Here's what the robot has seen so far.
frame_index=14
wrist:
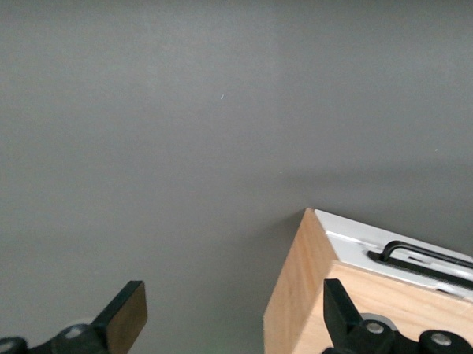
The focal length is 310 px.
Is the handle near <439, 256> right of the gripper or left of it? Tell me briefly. The handle near <439, 256> is positioned to the gripper's right.
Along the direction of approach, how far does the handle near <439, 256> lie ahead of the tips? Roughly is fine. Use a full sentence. The fingertips would come level with the handle near <439, 256> after a forward move of 11 inches.
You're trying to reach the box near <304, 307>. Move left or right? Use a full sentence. With the gripper as reference, the box near <304, 307> sits to the right.
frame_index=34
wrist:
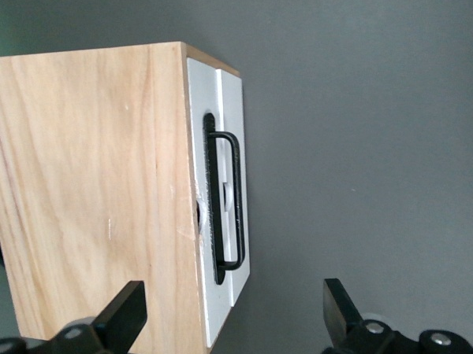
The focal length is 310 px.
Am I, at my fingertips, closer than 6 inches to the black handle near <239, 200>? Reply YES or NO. NO
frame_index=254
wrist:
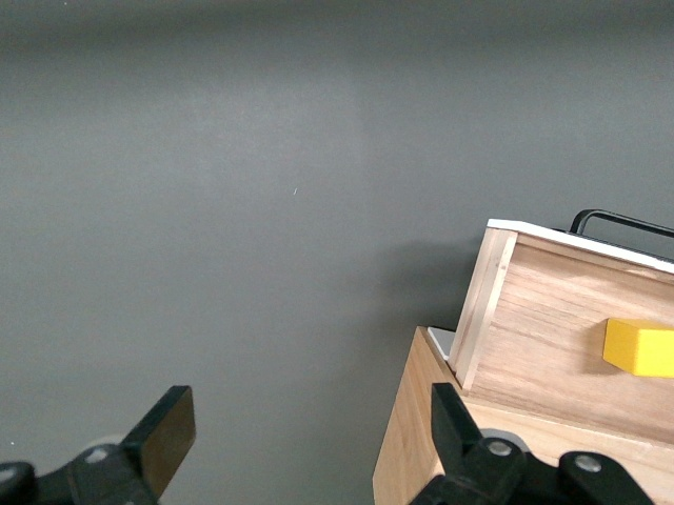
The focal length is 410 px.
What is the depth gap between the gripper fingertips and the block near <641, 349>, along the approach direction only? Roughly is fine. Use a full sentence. The forward distance from the fingertips along the approach axis to the block near <641, 349> is 9 inches.
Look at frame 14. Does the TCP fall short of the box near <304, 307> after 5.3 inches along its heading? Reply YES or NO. YES
